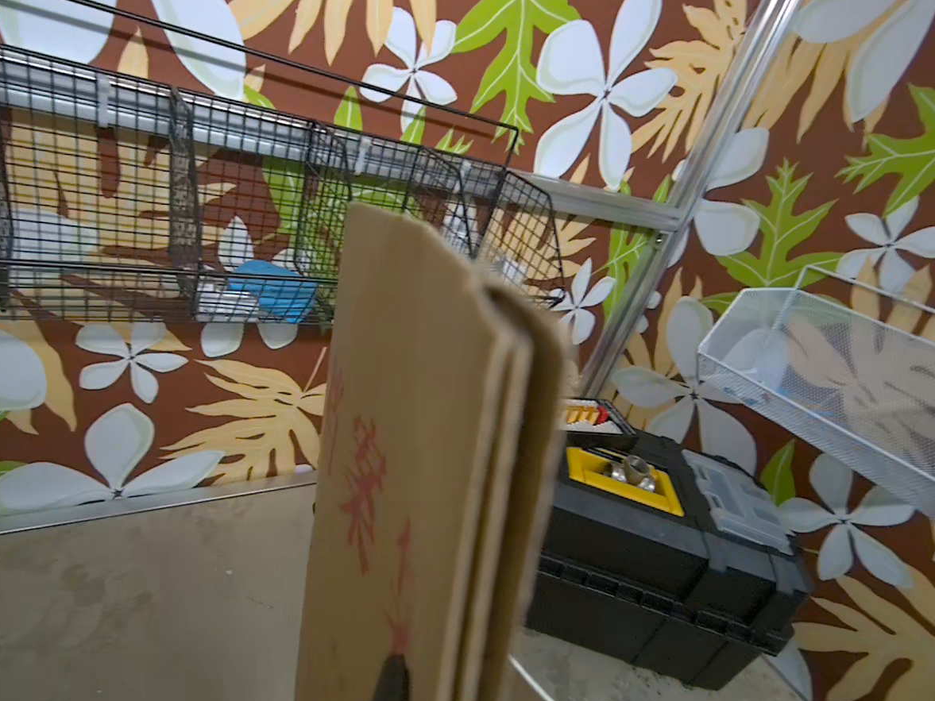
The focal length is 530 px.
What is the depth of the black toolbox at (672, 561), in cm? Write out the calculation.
Actual span ≈ 23.8 cm
Edge pixels: (636, 665), (710, 457)
Span in pixels = sqrt((710 - 636)^2 + (665 - 457)^2) = 221 px
Distance = focal length * actual span / span in pixels = 530 * 23.8 / 221 = 57.1 cm
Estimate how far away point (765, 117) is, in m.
0.709
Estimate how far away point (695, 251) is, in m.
0.799
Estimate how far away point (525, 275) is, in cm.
73.6
